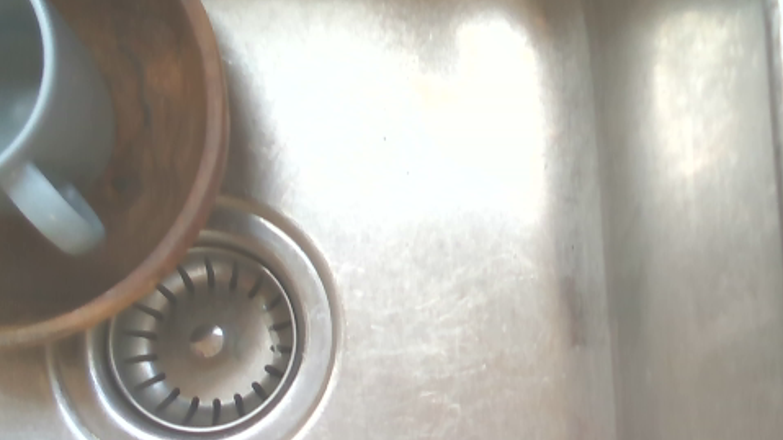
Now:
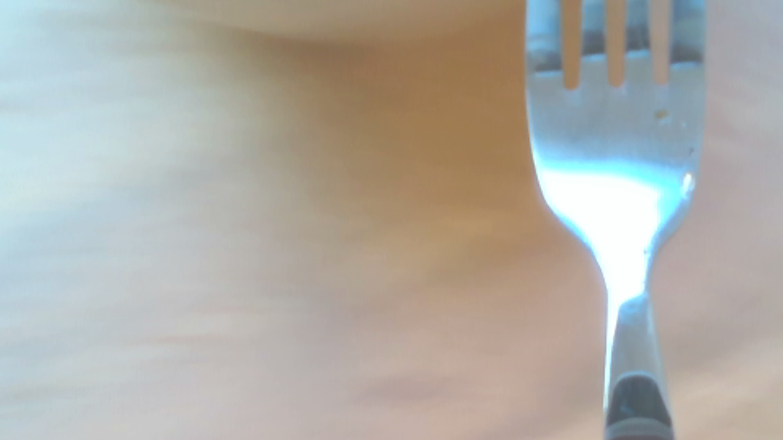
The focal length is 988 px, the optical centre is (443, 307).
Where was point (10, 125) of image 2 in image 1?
out of view
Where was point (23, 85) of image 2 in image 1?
out of view
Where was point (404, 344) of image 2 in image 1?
out of view
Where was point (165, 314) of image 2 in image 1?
out of view
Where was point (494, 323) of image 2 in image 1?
out of view
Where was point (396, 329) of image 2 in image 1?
out of view
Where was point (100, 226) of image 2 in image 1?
out of view
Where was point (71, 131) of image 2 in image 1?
out of view
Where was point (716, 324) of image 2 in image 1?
out of view
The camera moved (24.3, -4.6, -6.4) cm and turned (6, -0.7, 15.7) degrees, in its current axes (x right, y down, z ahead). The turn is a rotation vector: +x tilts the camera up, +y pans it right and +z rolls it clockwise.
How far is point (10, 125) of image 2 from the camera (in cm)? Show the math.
Same point in image 1: out of view, so can't triangulate
Estimated depth ~ 29.4 cm
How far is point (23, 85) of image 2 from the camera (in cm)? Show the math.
Same point in image 1: out of view, so can't triangulate
Estimated depth ~ 29.5 cm
